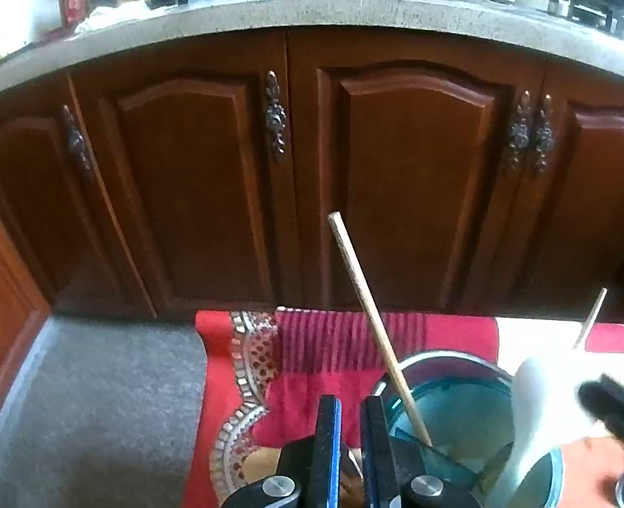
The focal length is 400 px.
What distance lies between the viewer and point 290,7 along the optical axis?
1.645 feet

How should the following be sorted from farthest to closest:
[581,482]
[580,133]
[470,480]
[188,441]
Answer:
[188,441], [580,133], [581,482], [470,480]

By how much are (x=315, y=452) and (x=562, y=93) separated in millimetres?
673

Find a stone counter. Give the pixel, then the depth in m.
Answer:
[288, 16], 0.511 m

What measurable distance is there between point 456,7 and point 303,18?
8.41 inches

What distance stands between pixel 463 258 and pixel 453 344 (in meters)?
0.49

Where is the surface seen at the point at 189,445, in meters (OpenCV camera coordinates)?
(-0.289, 0.423, 0.814)

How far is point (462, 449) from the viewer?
8.74 inches

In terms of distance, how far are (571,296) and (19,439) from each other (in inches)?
58.16

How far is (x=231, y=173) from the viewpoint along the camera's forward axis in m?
0.72

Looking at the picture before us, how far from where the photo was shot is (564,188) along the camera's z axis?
0.64m

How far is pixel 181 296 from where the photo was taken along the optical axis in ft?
3.15

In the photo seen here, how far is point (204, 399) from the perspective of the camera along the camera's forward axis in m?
0.36

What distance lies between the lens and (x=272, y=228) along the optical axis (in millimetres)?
794

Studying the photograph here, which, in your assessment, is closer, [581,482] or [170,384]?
[581,482]

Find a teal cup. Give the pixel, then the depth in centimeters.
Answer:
(474, 402), 22.6 centimeters

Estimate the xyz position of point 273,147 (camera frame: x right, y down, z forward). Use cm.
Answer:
(-6.8, -18.3, 67.6)

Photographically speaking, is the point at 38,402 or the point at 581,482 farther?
the point at 38,402

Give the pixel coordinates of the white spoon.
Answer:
[533, 416]

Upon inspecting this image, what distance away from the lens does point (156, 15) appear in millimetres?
530
